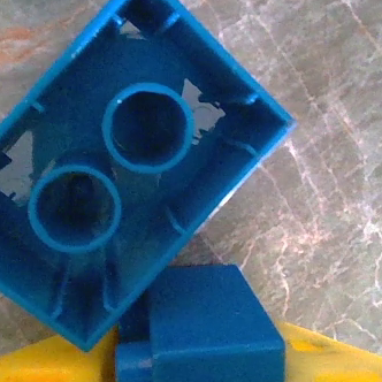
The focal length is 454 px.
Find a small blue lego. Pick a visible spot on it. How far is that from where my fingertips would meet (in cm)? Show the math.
Where the fingertips would meet: pixel (195, 346), depth ≈ 9.4 cm
Small blue lego: pixel (213, 351), depth ≈ 6.3 cm
Forward = object depth - fingertip depth = 6.3 - 9.4 = -3.1 cm
Right of the fingertips ≈ 0.2 cm
Down from the fingertips ≈ -1.1 cm
Straight-line distance = √(forward² + right² + down²) = √((-3.1)² + 0.2² + (-1.1)²) = 3.3 cm
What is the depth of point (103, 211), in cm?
8.5
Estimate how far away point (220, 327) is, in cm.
6.9
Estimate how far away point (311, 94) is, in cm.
9.3
